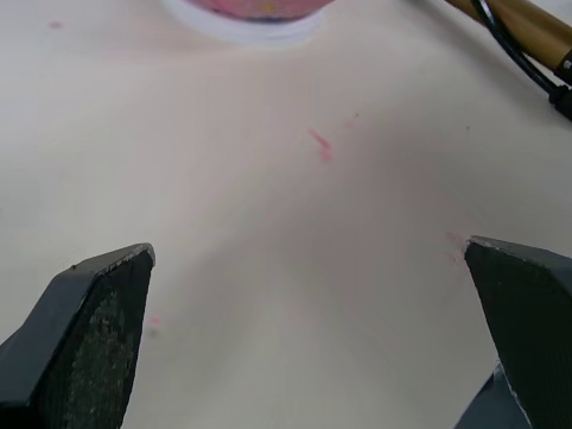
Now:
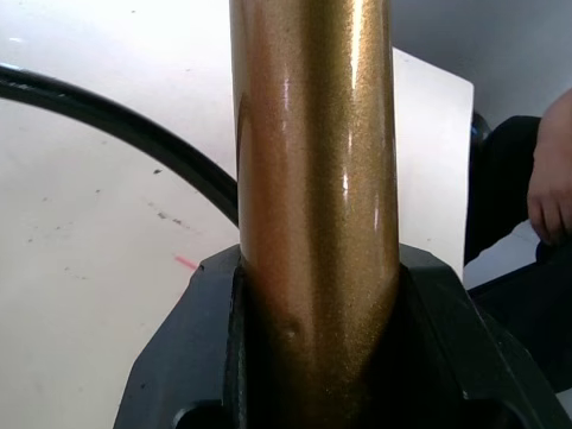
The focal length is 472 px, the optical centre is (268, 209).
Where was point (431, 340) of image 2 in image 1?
on the gripper
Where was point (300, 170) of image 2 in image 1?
moved
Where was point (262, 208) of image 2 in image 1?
moved
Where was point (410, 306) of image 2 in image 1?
on the gripper
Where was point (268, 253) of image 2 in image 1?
moved
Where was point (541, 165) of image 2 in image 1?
out of view
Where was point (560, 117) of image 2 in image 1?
out of view
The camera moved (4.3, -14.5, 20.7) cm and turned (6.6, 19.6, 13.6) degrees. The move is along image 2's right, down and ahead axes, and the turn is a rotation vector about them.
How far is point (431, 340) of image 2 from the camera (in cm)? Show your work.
In image 1: it moves with the camera, so can't triangulate
Depth ≈ 6.1 cm
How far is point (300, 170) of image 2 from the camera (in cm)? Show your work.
In image 1: it moved, so can't triangulate
Depth ≈ 6.8 cm
